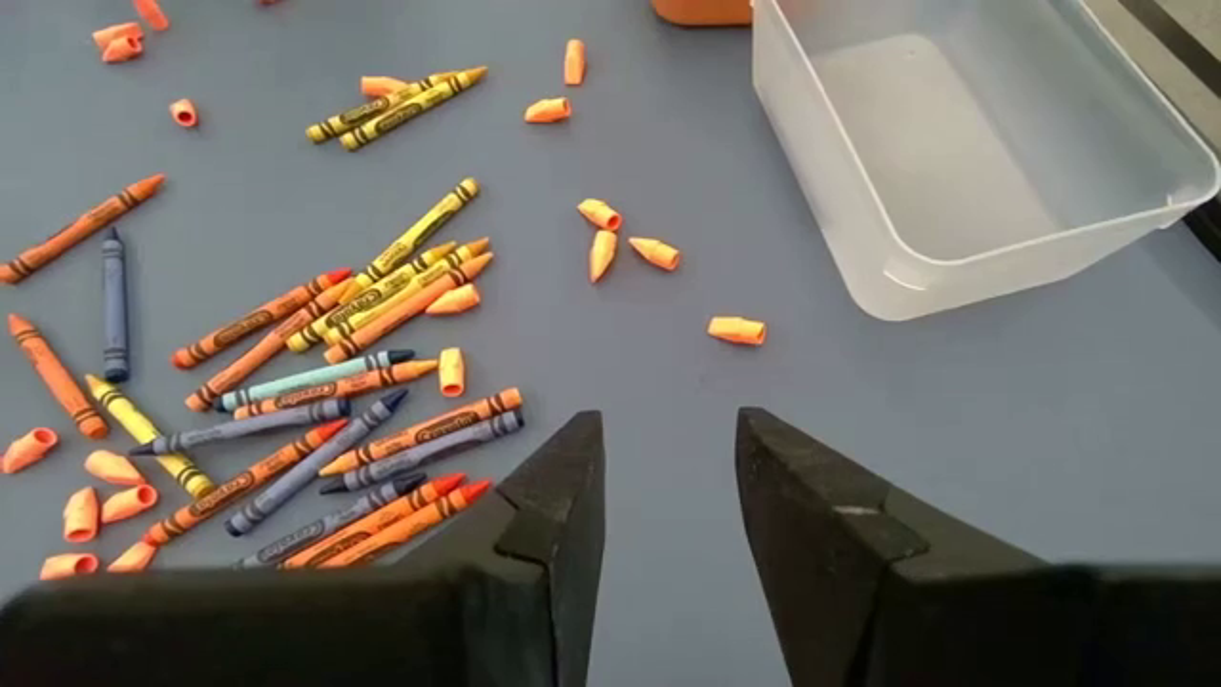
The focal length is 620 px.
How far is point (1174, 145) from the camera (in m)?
0.240
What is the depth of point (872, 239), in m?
0.246
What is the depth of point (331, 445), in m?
0.271
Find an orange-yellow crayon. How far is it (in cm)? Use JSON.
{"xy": [86, 226], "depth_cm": 32.7}
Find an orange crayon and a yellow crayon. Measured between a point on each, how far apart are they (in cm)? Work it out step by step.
Orange crayon: at (498, 403), depth ≈ 27.2 cm
Yellow crayon: at (455, 84), depth ≈ 35.2 cm
Offset in the image plane ≈ 17.7 cm
Depth offset = 35.2 − 27.2 = 8.0 cm
Total distance = √(offset in the image plane² + depth offset²) = √(17.7² + 8.0²) = 19.4 cm
